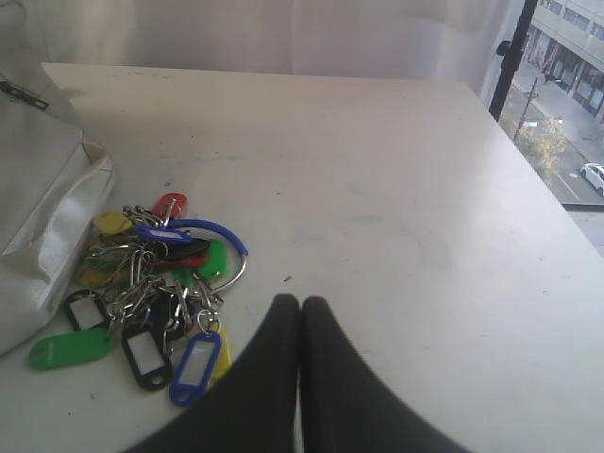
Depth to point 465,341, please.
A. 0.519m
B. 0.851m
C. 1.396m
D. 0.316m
D

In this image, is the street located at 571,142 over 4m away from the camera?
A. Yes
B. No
B

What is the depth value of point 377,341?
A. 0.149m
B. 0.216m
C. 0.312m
C

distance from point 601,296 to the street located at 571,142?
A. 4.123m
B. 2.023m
B

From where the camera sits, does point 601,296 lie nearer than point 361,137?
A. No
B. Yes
B

